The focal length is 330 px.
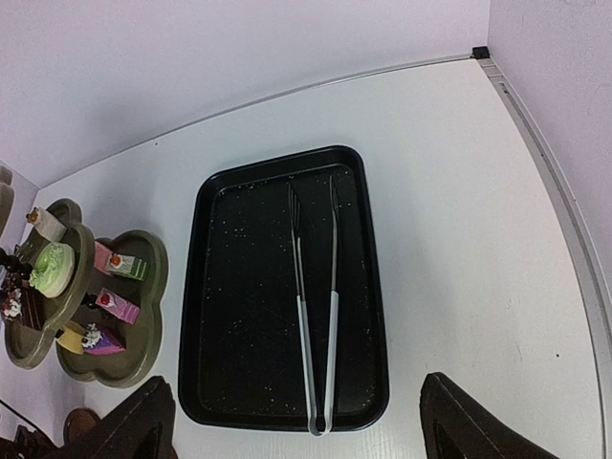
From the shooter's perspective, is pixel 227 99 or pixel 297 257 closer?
pixel 297 257

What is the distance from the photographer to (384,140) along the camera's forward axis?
1.434ft

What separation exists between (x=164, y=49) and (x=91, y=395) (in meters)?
0.574

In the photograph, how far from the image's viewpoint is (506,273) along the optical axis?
0.312 meters

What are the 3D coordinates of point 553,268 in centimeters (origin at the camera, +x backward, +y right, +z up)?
(-29.3, 28.6, -4.3)

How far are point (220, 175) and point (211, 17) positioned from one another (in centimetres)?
25.2

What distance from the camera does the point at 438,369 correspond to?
29.5 centimetres

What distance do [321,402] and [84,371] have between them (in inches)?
14.84

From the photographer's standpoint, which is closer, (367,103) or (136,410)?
(136,410)

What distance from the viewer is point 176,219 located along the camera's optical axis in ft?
1.618

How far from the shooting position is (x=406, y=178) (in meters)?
0.401

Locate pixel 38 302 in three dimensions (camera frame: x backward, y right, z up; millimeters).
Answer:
(-321, -332, -92)

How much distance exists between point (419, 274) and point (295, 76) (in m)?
0.400

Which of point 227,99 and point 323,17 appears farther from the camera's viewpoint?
point 227,99

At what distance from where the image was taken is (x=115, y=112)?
56.4cm

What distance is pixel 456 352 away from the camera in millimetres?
296

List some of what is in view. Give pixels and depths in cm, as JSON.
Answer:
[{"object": "green stand", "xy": [144, 277], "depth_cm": 45.0}]

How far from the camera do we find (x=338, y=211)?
408 mm
